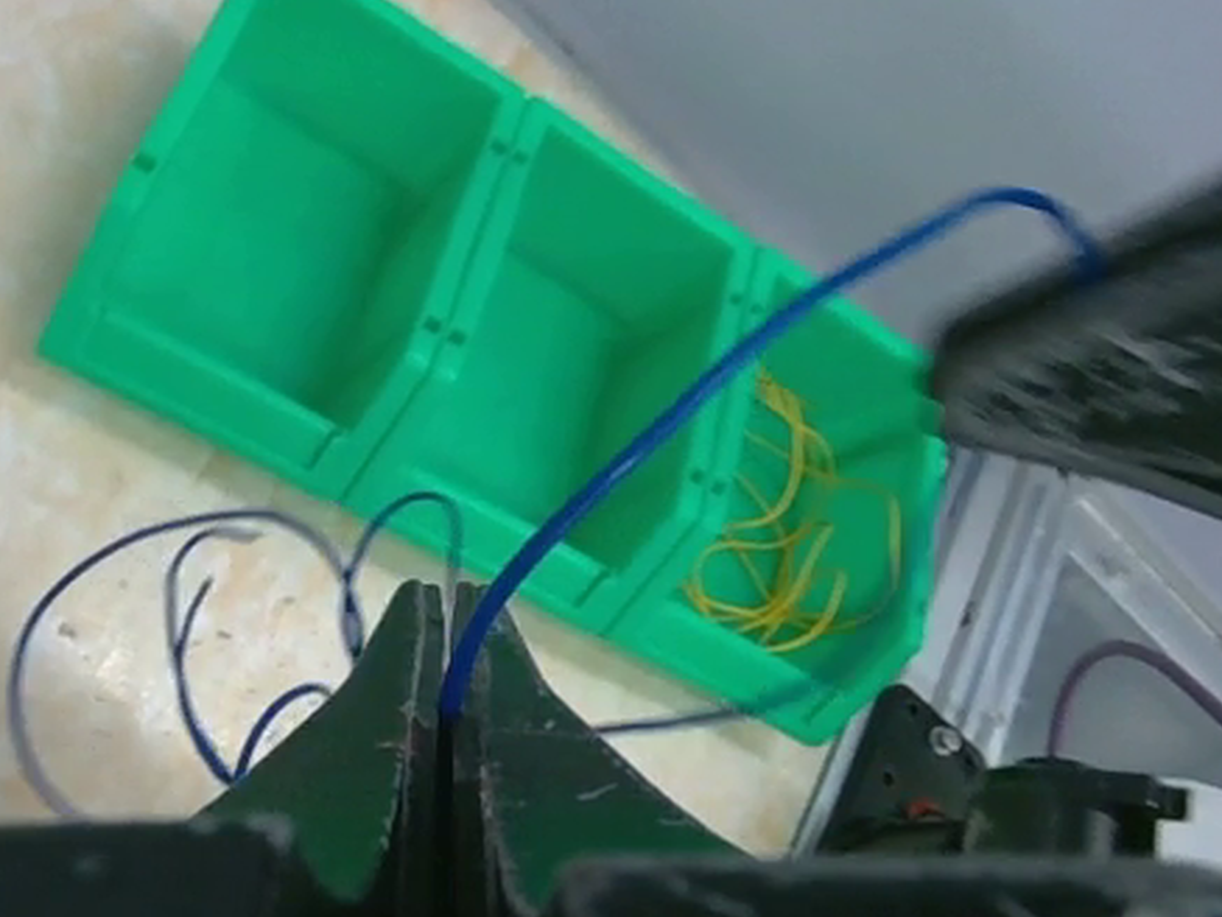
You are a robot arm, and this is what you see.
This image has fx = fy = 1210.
length the green tray seen at (269,272) please
Measure in centimeters. Just the number.
18
How broad is the green tray seen at (269,272) (centimeters)? Just the number.
12
Estimate the camera's range to the green tray seen at (269,272). Measure in centimeters. Just the number.
50
